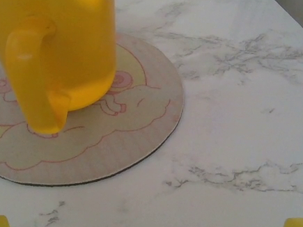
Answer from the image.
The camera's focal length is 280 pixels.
What's the range from the camera to the round printed coaster located at [72, 131], in centimeters? 19.3 cm
Quick check: how far is the yellow cup located at [51, 33] from the round printed coaster located at [72, 131], in centimeters? 7.7 cm
Does the point at [276, 135] lie beyond 40 cm of the camera? (Y/N) N
I'm trying to tell which is farther from the camera, the point at [247, 83] or the point at [92, 0]. the point at [247, 83]
Judging from the image, how far is the point at [197, 102] from the point at [172, 127], in centimeters? 3.7 cm
Tell me how far into the scene the yellow cup located at [51, 33] sits, measured from the camera. Measure in centimeters. 13.8 cm
How far does the point at [60, 62] sit from the point at [276, 135], in centimeters? 16.1 cm
I'm trying to figure out how much farther back the point at [283, 30] is than the point at [172, 127]. Any idea, in centimeters? 11.0 cm
